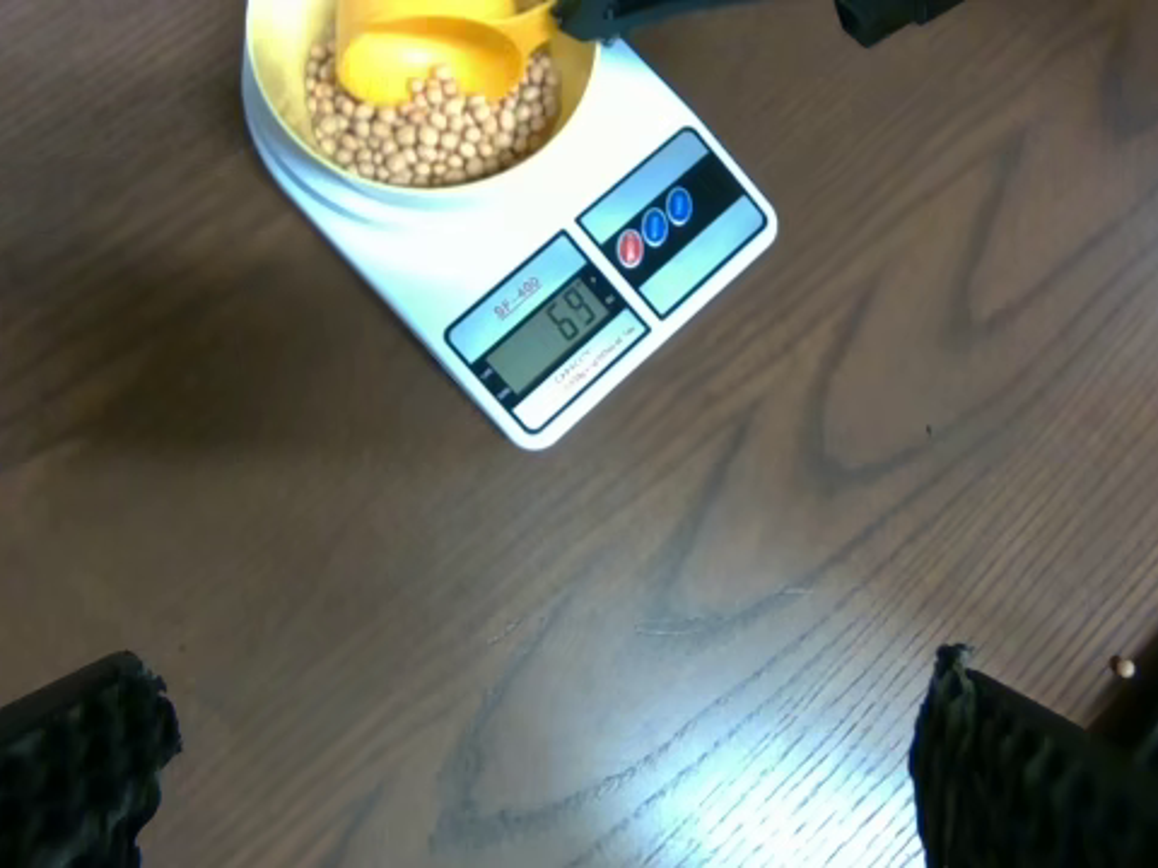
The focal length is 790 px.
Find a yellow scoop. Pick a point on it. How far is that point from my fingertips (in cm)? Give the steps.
Where the fingertips would meet: pixel (539, 711), depth ≈ 9.5 cm
Yellow scoop: pixel (406, 37), depth ≈ 29.4 cm
Forward = object depth - fingertip depth = 29.4 - 9.5 = 19.9 cm
Right of the fingertips ≈ -5.2 cm
Down from the fingertips ≈ -18.4 cm
Total distance = √(forward² + right² + down²) = √(19.9² + (-5.2)² + (-18.4)²) = 27.6 cm
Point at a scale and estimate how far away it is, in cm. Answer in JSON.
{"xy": [546, 276], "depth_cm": 32.0}
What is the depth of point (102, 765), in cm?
8.4
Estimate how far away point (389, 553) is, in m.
0.319
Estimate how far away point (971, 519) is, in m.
0.343
